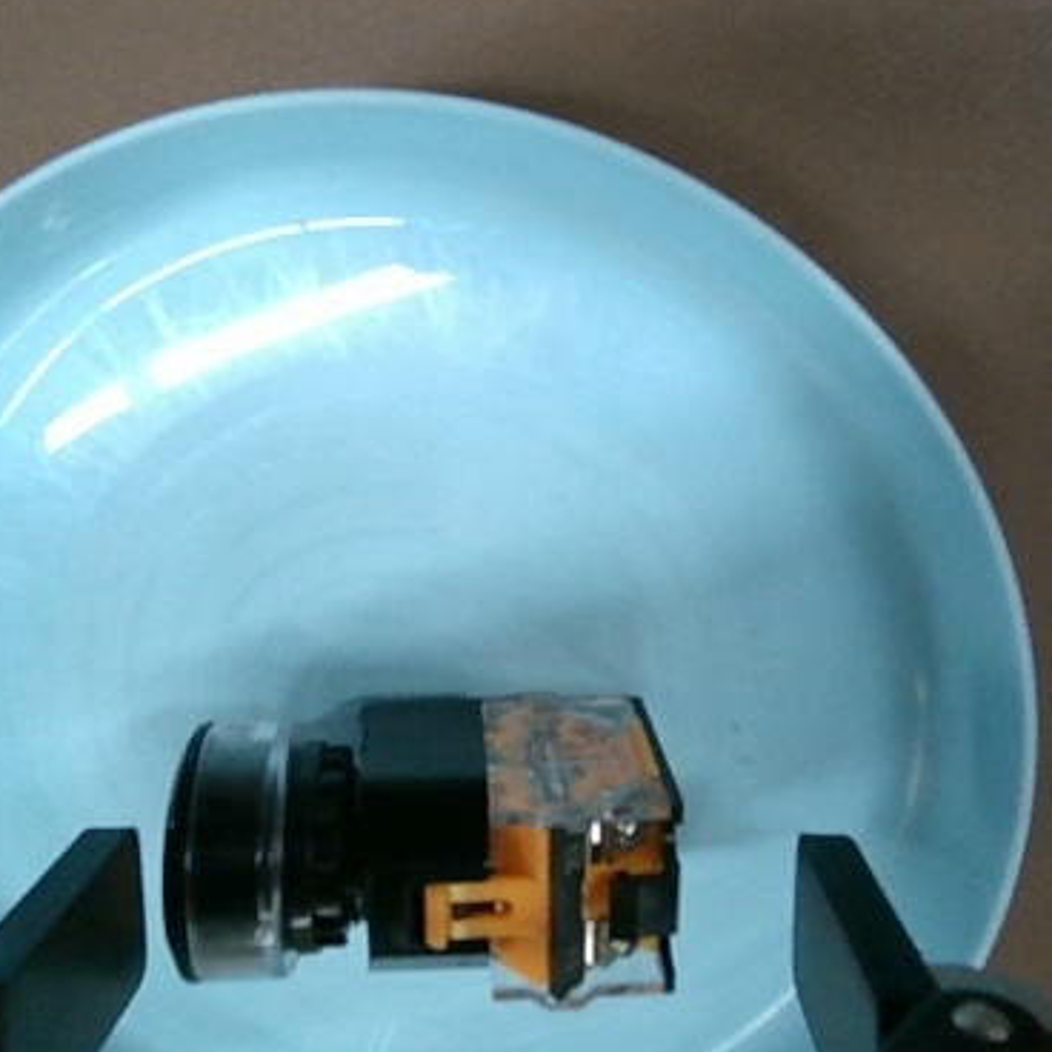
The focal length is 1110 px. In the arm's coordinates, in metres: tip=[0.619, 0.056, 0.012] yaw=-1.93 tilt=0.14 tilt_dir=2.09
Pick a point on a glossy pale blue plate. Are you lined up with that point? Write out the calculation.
Glossy pale blue plate: at (304, 404)
Where the gripper would land: (468, 894)
Error right in the image ≈ -0.024 m
Error up in the image ≈ 0.071 m
Image right, in the arm's axes = (cos(yaw), sin(yaw)) = (cos(-1.93), sin(-1.93)) = (-0.352, -0.936)
Image up, in the arm's axes = (-sin(yaw), cos(yaw)) = (0.936, -0.352)
Move = error right × image right + error up × image up = -0.024 × (-0.352, -0.936) + 0.071 × (0.936, -0.352) = (0.075, -0.003) m
Goal = tip + move = (0.619, 0.056) + (0.075, -0.003) = (0.694, 0.053) m
Distance to move = √(0.075² + (-0.003)²) = 0.075 m
Lined up (within 0.02 m)? 0.075 ≥ 0.02, so no
